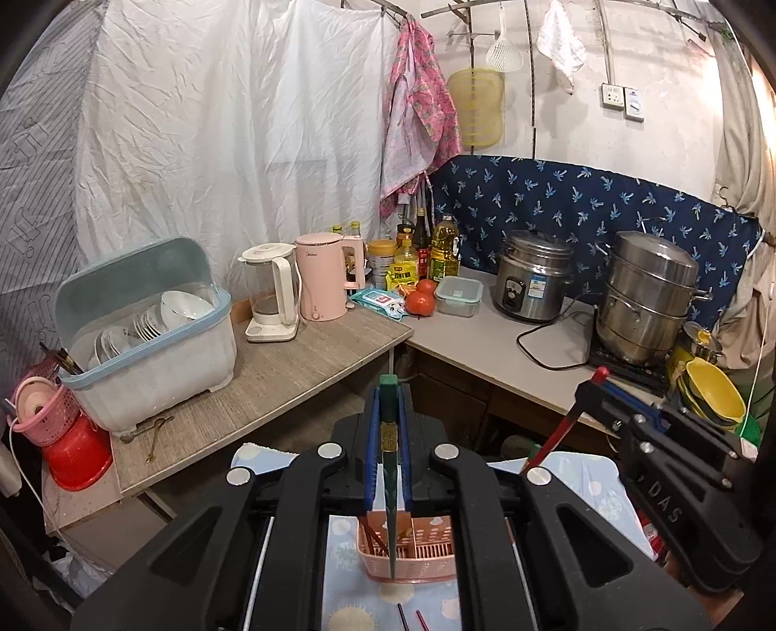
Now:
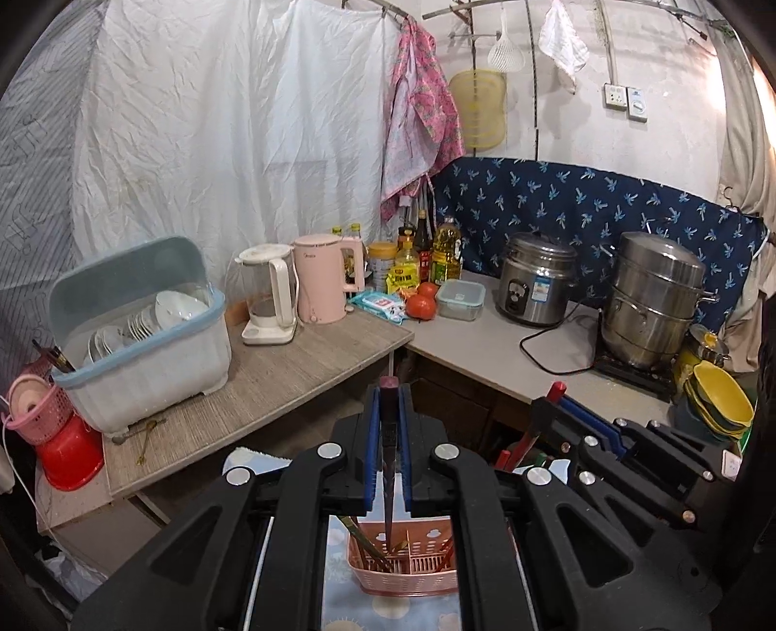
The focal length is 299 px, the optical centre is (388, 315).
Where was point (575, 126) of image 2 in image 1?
[572, 126]
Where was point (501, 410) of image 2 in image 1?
[498, 404]
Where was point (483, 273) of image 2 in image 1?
[481, 270]
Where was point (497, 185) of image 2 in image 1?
[495, 183]
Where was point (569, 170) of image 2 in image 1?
[566, 168]
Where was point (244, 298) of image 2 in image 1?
[247, 296]
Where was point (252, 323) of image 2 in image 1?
[255, 321]
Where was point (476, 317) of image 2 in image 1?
[474, 313]
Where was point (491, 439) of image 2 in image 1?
[488, 433]
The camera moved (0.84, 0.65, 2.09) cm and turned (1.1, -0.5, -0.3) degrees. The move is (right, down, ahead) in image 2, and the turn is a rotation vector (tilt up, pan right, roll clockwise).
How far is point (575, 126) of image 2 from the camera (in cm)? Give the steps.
Match in image 1: (572, 126)
Lens distortion: too large to triangulate
Estimated depth ≈ 81.0 cm
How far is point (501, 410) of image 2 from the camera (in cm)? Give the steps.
Match in image 1: (498, 404)
Lens distortion: too large to triangulate
Estimated depth ≈ 76.5 cm
